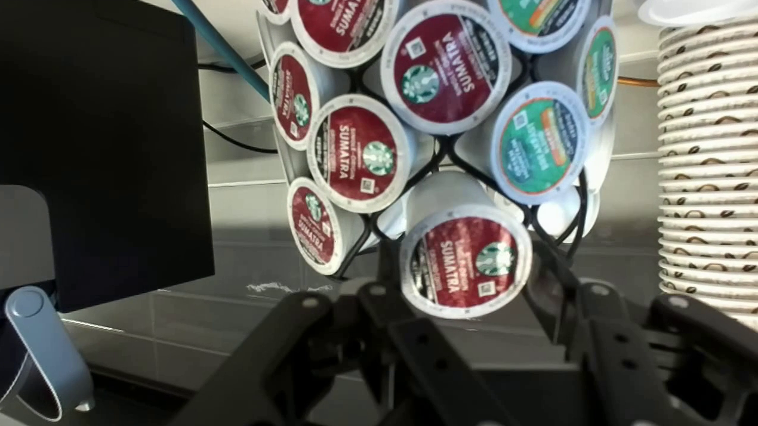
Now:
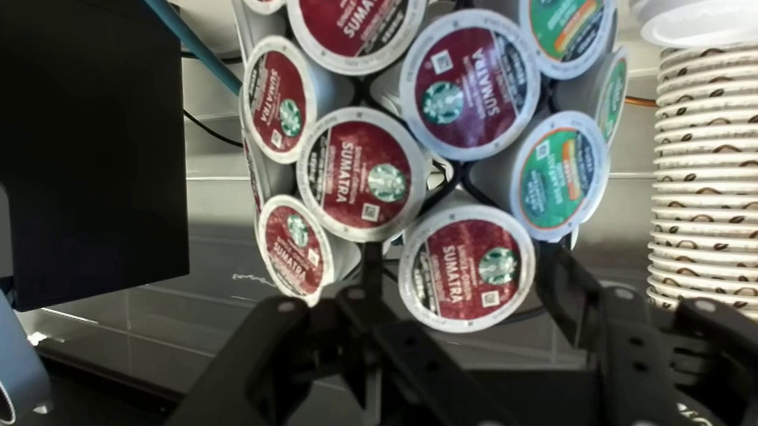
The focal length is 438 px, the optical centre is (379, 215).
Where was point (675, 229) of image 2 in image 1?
[682, 200]
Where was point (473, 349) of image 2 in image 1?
[492, 335]
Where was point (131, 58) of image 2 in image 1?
[152, 70]
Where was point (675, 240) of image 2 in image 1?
[684, 211]
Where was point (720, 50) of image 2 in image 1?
[715, 26]
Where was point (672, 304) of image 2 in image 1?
[684, 273]
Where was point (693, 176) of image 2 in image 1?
[696, 149]
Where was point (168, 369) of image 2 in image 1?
[194, 372]
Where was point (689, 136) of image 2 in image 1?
[691, 110]
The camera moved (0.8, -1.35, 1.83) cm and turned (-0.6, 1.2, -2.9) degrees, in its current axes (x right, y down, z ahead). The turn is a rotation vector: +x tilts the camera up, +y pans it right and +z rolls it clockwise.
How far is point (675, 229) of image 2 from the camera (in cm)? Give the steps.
In image 1: (682, 200)
Lens distortion: small
Corrected for the turn = (682, 200) rotated by (0.6, -1.2, 2.9) degrees = (669, 211)
Disparity in y = 211 - 229 = -18 px
Pixels from centre = 211 - 215 = -4 px
Depth = (focal length × move down - pixels from centre × move ahead) / disparity = (438 × (-1.35) - (-4) × 1.83) / (-18) = (-591.3 - (-7.32)) / (-18) = -583.98 / (-18) = 32.4 cm
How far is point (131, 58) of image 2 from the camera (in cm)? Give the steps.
In image 1: (152, 70)
Lens distortion: small
Corrected for the turn = (152, 70) rotated by (0.6, -1.2, 2.9) degrees = (147, 52)
Disparity in x = 147 - 131 = 16 px
Pixels from centre = 147 - 379 = -232 px
Depth = (focal length × move right - pixels from centre × move ahead) / disparity = (438 × 0.8 - (-232) × 1.83) / 16 = (350.4 - (-424.56)) / 16 = 774.96 / 16 = 48.4 cm
